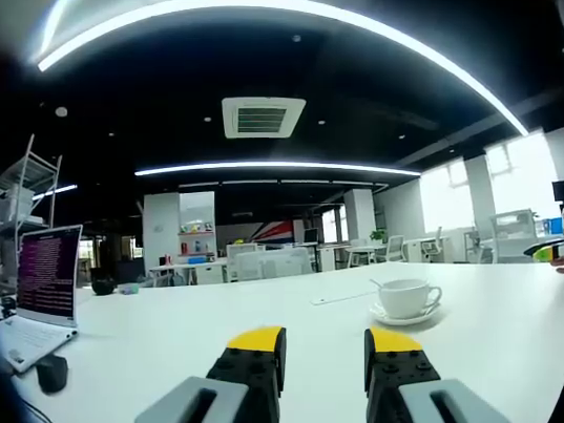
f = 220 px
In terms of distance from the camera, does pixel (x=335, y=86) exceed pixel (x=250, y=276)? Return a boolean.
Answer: true
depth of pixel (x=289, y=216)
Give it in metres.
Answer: 5.40 m
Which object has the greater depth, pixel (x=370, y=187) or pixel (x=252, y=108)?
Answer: pixel (x=370, y=187)
